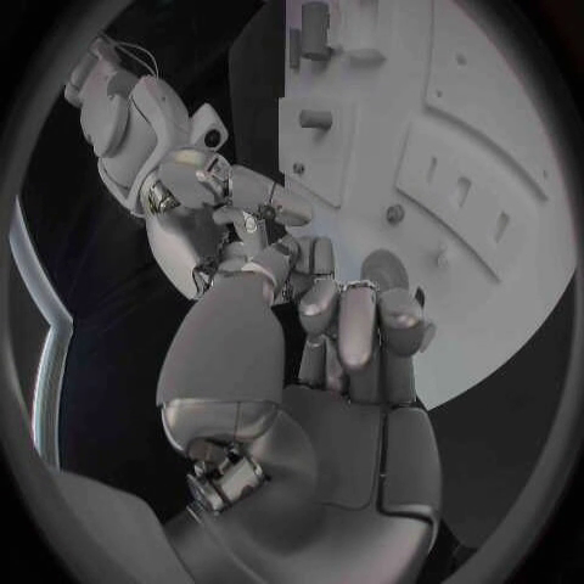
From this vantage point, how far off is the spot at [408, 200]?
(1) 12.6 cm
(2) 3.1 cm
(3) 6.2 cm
1

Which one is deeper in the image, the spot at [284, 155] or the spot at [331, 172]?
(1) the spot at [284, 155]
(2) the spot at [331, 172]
1

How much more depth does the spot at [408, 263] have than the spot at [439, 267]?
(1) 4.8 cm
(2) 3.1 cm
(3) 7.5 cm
2

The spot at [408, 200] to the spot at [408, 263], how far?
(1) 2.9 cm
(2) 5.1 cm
2

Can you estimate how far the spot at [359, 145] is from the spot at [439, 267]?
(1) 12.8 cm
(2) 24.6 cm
1

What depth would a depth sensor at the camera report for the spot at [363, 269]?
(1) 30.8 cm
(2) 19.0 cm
2

